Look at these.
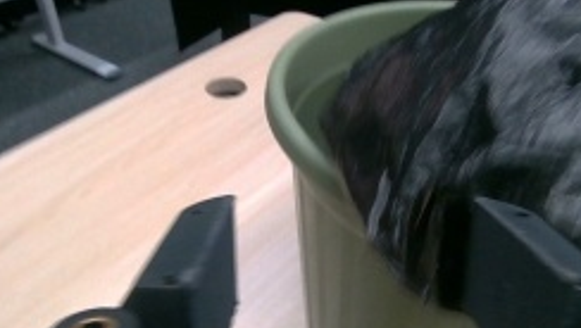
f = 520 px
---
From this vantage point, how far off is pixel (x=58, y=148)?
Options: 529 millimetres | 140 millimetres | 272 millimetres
529 millimetres
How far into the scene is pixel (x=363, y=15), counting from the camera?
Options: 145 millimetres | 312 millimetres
312 millimetres
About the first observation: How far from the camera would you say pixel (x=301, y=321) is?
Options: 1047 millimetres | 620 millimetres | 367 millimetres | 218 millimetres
367 millimetres
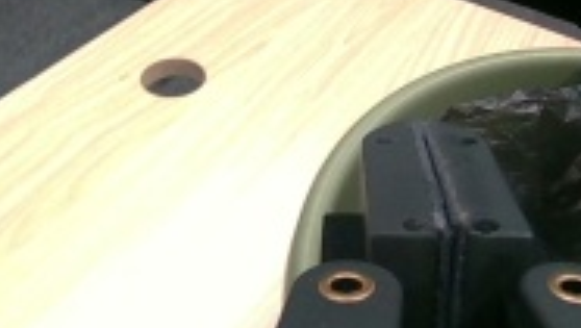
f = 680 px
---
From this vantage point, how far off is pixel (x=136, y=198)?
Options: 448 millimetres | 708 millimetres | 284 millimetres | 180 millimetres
448 millimetres
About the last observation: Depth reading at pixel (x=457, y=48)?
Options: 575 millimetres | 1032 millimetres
575 millimetres
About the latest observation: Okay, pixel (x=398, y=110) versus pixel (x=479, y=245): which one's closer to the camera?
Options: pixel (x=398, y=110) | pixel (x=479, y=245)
pixel (x=479, y=245)
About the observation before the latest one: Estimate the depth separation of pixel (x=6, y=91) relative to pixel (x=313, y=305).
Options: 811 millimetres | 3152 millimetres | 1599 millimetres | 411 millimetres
1599 millimetres
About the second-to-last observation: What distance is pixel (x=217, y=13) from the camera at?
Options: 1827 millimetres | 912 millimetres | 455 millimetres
1827 millimetres
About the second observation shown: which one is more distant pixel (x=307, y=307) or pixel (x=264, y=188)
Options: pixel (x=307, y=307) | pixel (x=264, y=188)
pixel (x=264, y=188)
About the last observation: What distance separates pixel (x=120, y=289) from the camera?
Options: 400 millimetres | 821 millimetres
400 millimetres
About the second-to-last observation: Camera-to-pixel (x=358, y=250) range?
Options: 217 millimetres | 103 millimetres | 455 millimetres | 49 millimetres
217 millimetres
